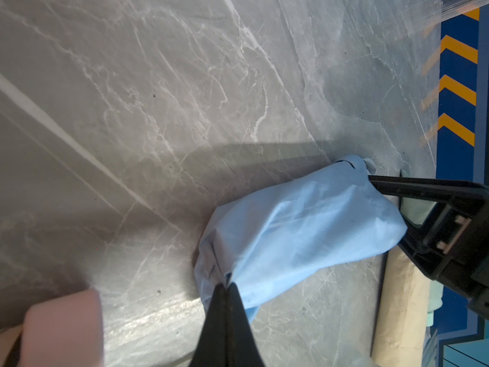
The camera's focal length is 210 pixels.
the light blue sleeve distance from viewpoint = 140 millimeters
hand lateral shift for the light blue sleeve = 62 millimeters right
